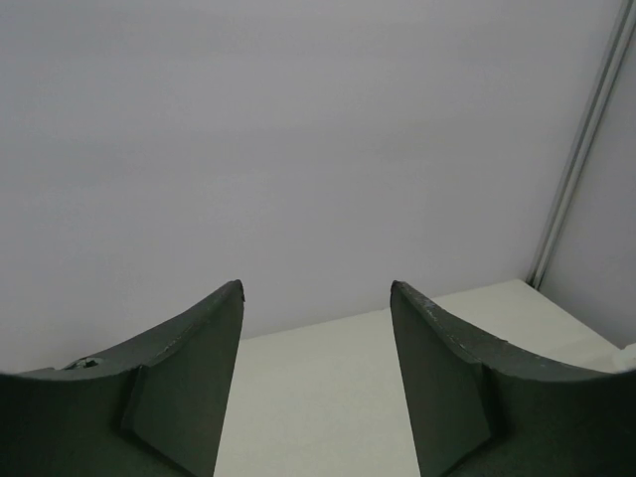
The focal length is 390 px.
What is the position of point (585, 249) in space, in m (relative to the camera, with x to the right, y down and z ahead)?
(0.601, 0.012, 0.874)

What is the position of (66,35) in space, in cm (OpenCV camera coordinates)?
(-30.2, -24.9, 45.9)

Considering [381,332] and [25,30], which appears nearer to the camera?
[25,30]

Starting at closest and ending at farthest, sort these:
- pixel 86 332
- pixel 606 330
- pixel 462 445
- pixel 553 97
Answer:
1. pixel 462 445
2. pixel 86 332
3. pixel 553 97
4. pixel 606 330

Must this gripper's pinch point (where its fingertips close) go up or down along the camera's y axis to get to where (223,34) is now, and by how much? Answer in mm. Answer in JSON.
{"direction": "up", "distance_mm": 298}

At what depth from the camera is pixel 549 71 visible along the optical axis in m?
0.73

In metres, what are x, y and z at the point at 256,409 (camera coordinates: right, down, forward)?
(-0.103, 0.267, 0.628)

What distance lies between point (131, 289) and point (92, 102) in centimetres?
29.2

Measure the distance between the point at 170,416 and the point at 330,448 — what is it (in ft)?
1.85

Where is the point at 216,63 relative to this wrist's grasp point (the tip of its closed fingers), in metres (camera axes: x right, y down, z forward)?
(-0.141, -0.265, 0.379)

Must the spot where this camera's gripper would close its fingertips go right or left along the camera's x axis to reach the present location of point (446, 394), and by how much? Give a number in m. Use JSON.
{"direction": "right", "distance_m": 0.030}

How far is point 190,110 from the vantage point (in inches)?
21.45

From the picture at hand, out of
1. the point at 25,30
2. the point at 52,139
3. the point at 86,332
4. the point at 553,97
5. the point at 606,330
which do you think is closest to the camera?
the point at 25,30

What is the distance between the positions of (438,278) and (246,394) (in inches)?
19.29

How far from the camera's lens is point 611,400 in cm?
4.1

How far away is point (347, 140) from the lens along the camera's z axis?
65.0cm

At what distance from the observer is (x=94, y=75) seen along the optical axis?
1.596 ft

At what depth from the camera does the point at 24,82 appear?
466mm

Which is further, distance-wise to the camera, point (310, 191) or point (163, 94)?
point (310, 191)

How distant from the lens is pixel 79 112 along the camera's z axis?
49.9 cm

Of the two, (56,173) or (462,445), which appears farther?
(56,173)

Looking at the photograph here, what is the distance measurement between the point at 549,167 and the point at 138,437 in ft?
3.18

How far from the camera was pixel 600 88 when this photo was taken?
2.544 ft

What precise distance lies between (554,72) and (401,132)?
13.19 inches

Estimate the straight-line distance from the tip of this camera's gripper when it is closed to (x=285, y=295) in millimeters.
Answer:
615

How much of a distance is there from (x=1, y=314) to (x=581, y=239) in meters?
1.12

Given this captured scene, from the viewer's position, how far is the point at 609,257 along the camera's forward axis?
2.707 feet
